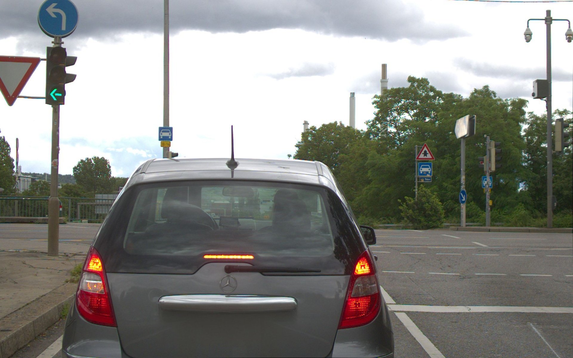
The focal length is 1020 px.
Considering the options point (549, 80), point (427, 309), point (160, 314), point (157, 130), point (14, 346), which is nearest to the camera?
point (160, 314)

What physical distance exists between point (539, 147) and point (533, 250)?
33.7m

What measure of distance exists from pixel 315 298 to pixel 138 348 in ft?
2.98

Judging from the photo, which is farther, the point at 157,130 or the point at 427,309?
the point at 157,130

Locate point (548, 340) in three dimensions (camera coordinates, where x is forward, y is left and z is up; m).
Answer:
(9.21, -2.38, -1.48)

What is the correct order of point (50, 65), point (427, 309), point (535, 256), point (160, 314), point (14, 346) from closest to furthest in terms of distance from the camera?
1. point (160, 314)
2. point (14, 346)
3. point (427, 309)
4. point (50, 65)
5. point (535, 256)

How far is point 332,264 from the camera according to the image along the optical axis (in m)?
5.25

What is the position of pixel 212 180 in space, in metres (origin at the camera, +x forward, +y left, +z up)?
(5.36, 0.38, -0.03)

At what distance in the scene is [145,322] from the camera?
503 cm

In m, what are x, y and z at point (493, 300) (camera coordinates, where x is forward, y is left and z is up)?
(12.27, -2.51, -1.50)

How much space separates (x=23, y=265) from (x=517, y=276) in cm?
724

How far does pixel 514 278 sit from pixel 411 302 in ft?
12.5

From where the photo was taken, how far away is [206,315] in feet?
16.6

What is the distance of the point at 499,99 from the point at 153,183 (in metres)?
56.0

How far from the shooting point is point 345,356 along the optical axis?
16.7 feet

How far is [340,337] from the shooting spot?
4.88 m

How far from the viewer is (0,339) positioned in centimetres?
794

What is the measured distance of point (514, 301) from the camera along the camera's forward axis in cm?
1224

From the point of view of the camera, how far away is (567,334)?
976 cm

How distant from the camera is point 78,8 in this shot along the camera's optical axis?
15.3 meters

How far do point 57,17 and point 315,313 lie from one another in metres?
11.2

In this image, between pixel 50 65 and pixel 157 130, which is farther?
pixel 157 130

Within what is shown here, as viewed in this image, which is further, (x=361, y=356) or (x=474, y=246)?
(x=474, y=246)
